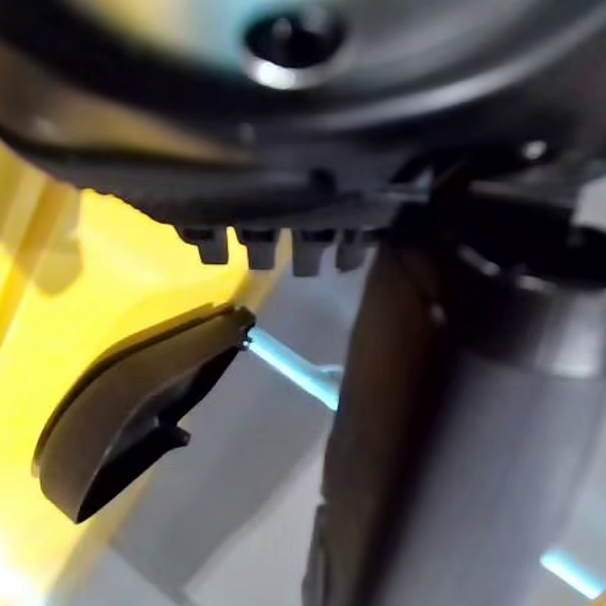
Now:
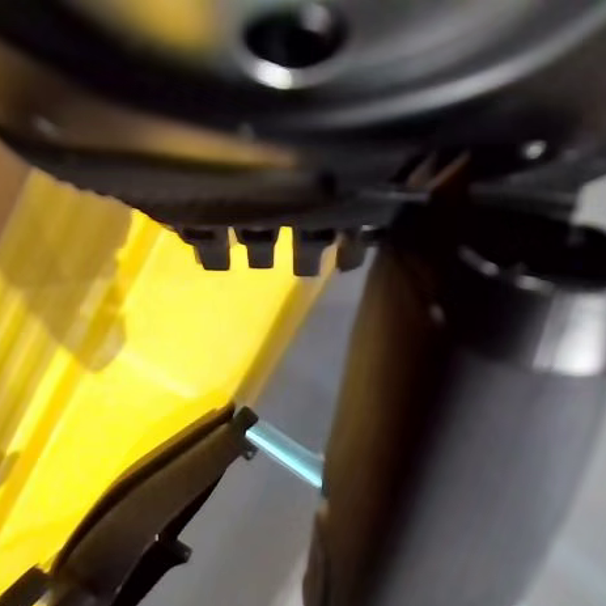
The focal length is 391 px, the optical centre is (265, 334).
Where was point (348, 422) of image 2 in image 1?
on the gripper
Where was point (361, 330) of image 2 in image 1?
on the gripper
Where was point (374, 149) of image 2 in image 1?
on the gripper
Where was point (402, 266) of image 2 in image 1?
on the gripper
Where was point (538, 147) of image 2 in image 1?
on the gripper
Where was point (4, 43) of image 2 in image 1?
on the gripper
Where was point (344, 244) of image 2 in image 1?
on the gripper
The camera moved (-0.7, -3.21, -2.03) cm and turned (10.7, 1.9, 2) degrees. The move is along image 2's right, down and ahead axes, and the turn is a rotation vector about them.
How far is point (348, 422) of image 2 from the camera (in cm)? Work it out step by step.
Same point in image 1: it moves with the camera, so can't triangulate
Depth ≈ 6.6 cm
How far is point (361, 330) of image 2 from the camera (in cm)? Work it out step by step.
Same point in image 1: it moves with the camera, so can't triangulate
Depth ≈ 6.3 cm
